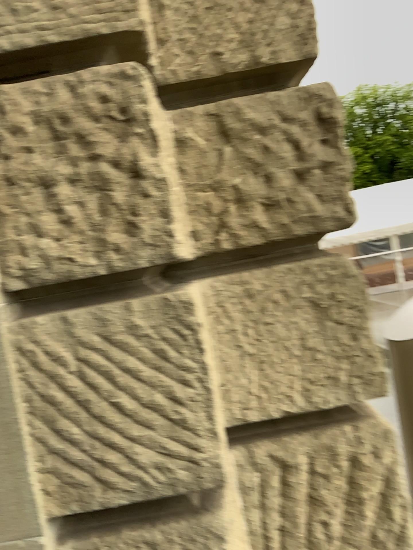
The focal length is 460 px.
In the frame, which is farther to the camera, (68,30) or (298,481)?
(298,481)

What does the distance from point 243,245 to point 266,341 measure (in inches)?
11.7

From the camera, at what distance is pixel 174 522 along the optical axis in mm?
1034

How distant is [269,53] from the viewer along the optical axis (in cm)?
132

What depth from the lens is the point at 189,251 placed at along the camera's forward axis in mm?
1146

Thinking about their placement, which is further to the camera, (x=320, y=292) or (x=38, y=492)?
(x=320, y=292)

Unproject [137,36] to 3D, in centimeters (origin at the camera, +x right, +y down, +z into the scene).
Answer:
(-16, -54, 104)

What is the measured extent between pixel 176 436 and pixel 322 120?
95 cm

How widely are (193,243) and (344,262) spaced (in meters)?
0.47

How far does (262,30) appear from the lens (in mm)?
1326

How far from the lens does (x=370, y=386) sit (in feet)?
4.49

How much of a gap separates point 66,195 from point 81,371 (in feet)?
1.26

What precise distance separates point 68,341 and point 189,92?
2.77 ft

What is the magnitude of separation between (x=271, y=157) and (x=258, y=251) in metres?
0.29

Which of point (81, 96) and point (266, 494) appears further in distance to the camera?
point (266, 494)

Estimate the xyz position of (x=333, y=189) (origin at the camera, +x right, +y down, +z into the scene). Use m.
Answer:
(0.37, -0.24, 1.33)

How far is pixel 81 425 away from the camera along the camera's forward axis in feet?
3.30

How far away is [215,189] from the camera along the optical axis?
4.44 feet

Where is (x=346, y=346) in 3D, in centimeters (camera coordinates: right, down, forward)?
(41, 22, 137)

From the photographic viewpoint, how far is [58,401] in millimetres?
1007

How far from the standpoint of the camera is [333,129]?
1.34 m
